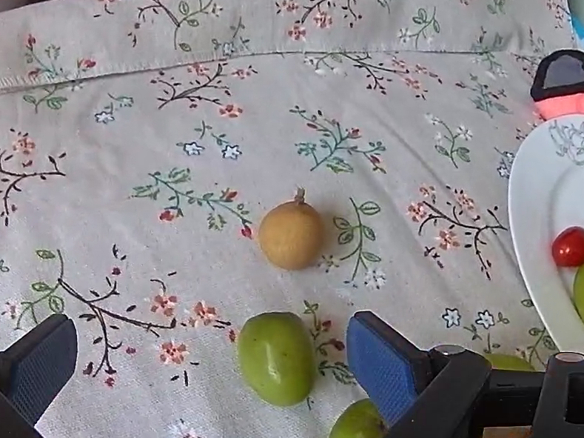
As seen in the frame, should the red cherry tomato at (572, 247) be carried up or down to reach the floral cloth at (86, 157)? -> up
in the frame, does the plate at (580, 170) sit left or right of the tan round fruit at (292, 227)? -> right
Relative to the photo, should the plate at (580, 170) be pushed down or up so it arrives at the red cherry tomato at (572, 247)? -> down
